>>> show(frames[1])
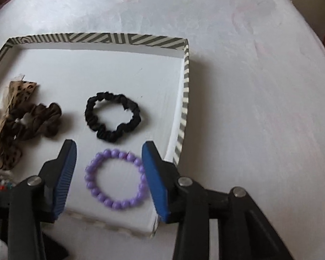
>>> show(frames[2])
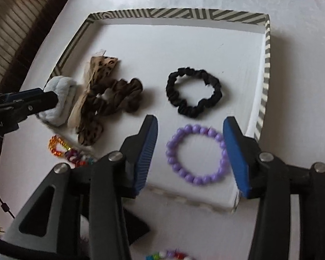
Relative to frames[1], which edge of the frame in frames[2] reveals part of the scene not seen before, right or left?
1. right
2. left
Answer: 2. left
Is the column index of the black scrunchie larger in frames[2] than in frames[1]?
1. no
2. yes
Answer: 2. yes
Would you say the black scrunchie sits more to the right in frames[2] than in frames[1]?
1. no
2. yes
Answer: 2. yes
